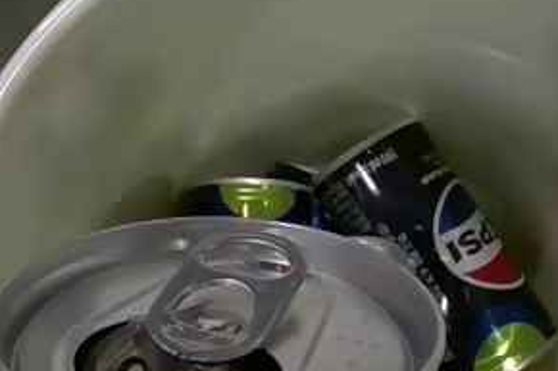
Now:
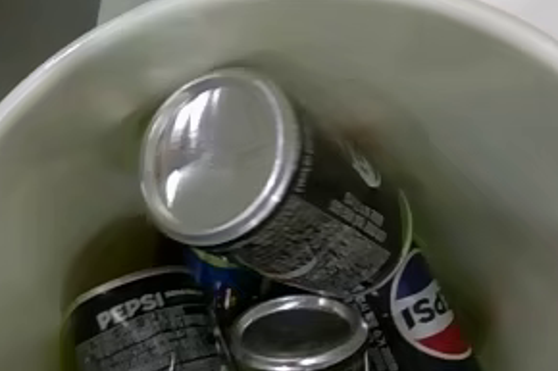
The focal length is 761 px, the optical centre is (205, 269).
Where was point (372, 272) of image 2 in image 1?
[409, 207]
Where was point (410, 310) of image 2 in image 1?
[455, 243]
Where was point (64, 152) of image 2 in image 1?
[80, 107]
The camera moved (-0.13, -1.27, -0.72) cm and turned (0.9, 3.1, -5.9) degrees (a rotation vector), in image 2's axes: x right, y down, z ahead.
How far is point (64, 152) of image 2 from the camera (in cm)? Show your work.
Match in image 1: (80, 107)
Lens distortion: small
Corrected for the turn = (80, 107) rotated by (-0.9, -3.1, 5.9) degrees = (55, 104)
Disparity in y = 104 - 152 = -48 px
Pixels from centre = 104 - 269 = -165 px
Depth = (focal length × move down - pixels from centre × move ahead) / disparity = (761 × (-1.27) - (-165) × (-0.72)) / (-48) = (-966.47 - 118.8) / (-48) = -1085.27 / (-48) = 22.6 cm
